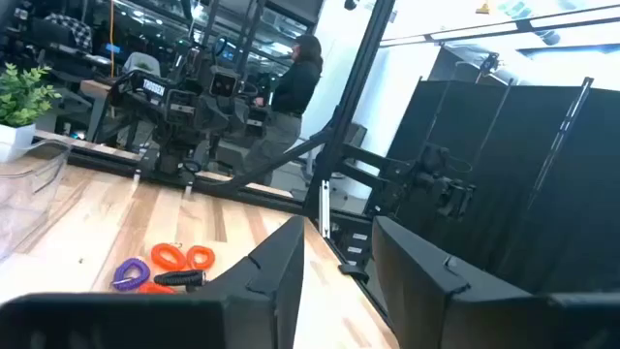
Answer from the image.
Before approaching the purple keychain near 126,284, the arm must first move 23 cm left and 19 cm down.
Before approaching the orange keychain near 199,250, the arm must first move 19 cm left and 23 cm down.
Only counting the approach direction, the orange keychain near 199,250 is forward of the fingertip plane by 33 cm.
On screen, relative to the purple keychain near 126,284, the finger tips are higher.
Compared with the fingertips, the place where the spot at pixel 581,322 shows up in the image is lower.
